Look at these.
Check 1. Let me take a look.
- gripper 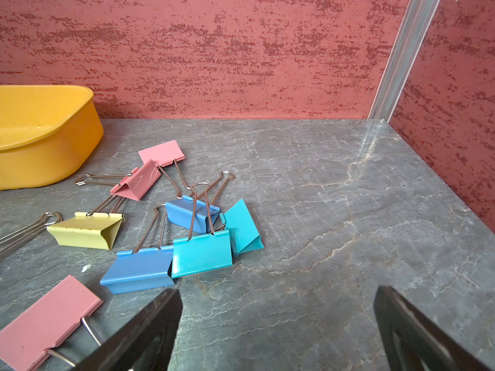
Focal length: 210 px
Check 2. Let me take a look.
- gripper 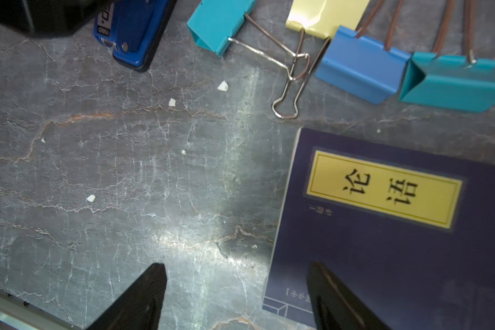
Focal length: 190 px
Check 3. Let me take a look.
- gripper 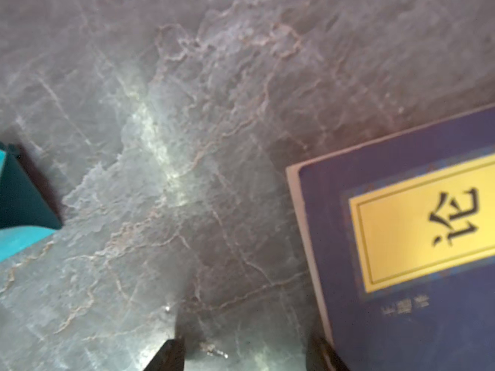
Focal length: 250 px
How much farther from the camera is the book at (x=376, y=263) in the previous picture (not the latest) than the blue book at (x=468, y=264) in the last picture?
0.052 meters
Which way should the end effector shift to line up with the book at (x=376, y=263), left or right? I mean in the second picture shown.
right
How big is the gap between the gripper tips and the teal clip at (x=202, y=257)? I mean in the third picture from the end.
0.117 meters
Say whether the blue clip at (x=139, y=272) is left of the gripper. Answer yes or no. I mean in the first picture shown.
yes
